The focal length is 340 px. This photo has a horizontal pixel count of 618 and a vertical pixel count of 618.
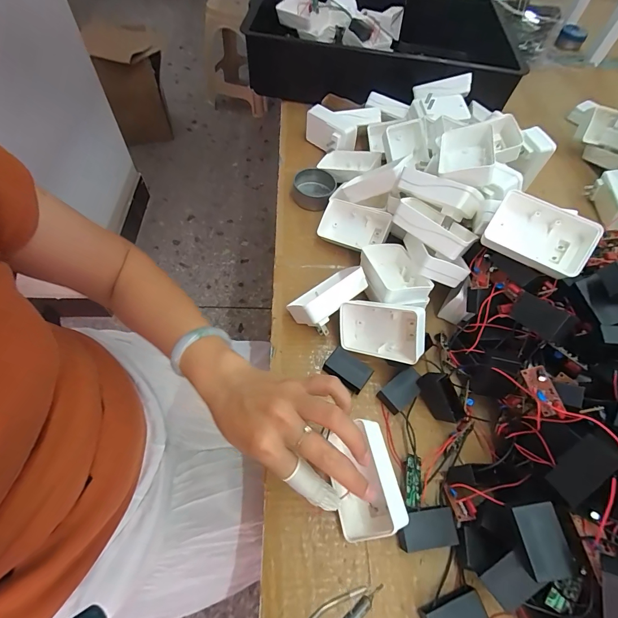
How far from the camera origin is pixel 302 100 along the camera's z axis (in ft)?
2.143

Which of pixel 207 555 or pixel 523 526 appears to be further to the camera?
pixel 207 555

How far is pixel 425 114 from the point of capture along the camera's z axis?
0.539 m

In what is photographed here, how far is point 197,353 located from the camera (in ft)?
1.042

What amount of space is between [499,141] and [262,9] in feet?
1.822

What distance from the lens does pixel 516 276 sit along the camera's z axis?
358 millimetres

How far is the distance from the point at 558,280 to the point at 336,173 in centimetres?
32.6

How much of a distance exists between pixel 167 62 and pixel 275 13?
205.9cm

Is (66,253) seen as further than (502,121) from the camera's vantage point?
No

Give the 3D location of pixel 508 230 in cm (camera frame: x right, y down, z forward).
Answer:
(20.8, -8.2, 35.8)

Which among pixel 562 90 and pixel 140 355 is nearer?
pixel 140 355

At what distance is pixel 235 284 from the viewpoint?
4.442 ft

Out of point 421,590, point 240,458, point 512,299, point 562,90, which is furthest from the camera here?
point 562,90

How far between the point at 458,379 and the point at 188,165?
1.779m

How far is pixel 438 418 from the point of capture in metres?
0.357

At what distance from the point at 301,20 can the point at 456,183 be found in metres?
0.491

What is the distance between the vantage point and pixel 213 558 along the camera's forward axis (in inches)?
16.00

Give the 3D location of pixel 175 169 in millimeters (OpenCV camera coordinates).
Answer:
(-670, -704, 1732)

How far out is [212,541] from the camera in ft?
1.342

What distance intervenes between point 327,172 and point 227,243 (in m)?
1.008

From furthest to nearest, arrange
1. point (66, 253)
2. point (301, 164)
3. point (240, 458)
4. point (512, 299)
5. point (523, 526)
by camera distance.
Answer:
point (301, 164) → point (240, 458) → point (512, 299) → point (66, 253) → point (523, 526)

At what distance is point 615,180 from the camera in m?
0.550

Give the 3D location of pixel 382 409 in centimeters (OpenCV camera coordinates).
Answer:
(7.9, 10.8, 36.7)
